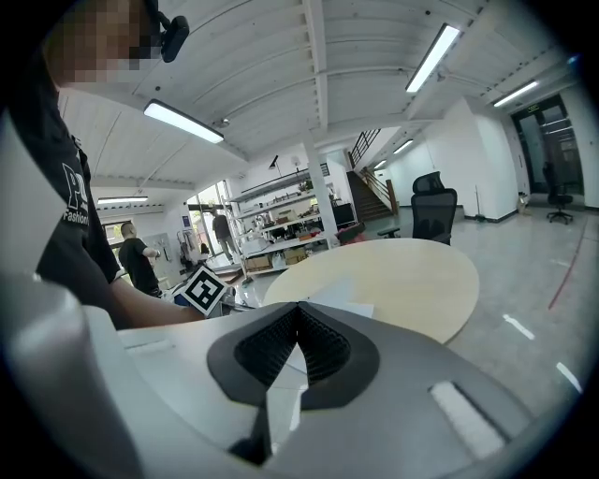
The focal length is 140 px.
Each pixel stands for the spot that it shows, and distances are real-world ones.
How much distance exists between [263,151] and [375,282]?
3545 millimetres

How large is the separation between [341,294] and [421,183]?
1319mm

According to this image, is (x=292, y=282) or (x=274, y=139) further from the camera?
(x=274, y=139)

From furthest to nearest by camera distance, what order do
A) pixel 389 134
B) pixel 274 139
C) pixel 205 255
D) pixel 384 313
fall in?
pixel 205 255 → pixel 389 134 → pixel 274 139 → pixel 384 313

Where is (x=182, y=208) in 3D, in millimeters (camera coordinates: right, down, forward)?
(-4550, -1097, 4505)

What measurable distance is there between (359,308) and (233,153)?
10.861 ft

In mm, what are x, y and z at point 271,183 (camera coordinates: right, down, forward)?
(-569, -1050, 2690)

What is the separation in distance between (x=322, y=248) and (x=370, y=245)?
212.5cm

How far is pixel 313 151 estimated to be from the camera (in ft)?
9.089

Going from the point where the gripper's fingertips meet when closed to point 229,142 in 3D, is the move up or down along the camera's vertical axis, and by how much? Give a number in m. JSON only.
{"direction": "up", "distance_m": 1.947}

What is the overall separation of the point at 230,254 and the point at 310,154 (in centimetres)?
342.1

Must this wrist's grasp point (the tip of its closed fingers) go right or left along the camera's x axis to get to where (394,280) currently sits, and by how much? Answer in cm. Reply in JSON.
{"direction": "right", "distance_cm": 36.9}

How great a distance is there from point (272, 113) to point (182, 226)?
16.226 feet

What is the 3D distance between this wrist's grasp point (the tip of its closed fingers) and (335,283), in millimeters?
536

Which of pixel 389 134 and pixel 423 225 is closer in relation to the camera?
pixel 423 225

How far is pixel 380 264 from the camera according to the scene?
64.0cm

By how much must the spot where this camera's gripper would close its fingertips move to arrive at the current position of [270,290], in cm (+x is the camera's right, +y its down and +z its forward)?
(-14.8, 23.1, 60.0)

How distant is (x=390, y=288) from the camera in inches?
17.04

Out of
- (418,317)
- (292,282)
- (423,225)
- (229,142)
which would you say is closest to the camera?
(418,317)

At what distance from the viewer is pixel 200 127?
1.302m

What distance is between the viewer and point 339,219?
448.7 cm

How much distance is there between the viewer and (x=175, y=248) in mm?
3990

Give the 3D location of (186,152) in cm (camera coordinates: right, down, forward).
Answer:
(-219.4, -163.2, 204.9)

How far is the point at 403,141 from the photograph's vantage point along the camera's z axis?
12.206 feet

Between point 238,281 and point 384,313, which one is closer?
point 384,313

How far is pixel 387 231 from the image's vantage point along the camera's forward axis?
1266 millimetres

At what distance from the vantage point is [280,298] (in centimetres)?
60.0
